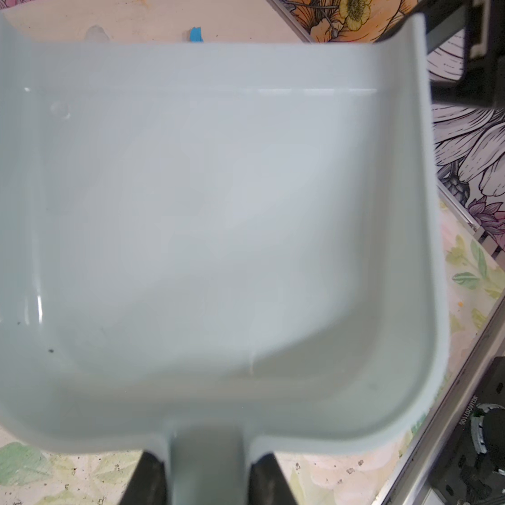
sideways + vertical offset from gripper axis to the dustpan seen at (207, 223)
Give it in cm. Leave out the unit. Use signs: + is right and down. (0.1, -5.1)
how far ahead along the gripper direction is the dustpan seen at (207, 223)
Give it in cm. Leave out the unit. 3.7
